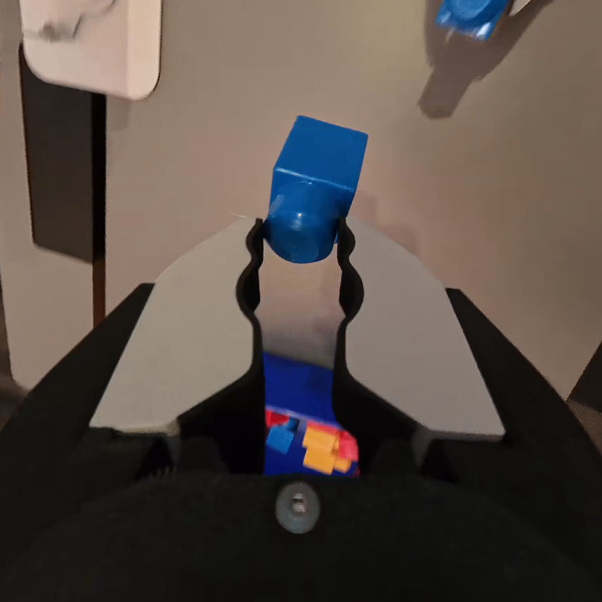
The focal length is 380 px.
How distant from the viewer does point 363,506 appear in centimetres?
5.4

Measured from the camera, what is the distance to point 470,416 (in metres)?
0.069

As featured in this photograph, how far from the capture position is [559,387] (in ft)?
1.394

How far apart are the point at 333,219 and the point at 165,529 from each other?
0.103 metres

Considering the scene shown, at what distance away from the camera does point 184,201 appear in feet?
1.415

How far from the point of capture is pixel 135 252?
18.93 inches

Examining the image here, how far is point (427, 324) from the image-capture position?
0.084 meters

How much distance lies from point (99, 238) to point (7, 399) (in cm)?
201.9

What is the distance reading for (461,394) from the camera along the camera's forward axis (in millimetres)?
72

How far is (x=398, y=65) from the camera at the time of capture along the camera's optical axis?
315 millimetres

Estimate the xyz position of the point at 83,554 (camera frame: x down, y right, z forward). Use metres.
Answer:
(0.029, -0.026, 0.050)

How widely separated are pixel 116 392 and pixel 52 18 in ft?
1.606

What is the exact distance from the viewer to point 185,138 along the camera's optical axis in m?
0.395

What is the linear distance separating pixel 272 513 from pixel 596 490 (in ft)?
0.158

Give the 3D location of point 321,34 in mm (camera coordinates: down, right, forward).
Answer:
(-251, 20, 317)

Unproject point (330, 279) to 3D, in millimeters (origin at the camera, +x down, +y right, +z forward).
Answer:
(-30, 35, 431)
